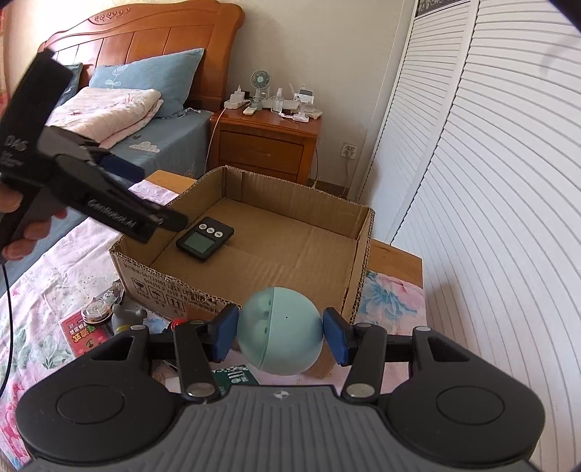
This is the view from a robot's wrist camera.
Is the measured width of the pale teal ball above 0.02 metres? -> yes
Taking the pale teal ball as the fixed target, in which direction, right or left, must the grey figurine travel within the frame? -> right
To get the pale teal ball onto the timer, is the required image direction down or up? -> up
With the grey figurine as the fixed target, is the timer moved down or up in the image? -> down
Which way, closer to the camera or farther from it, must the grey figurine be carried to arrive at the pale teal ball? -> closer
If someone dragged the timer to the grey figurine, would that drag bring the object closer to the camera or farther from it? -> closer
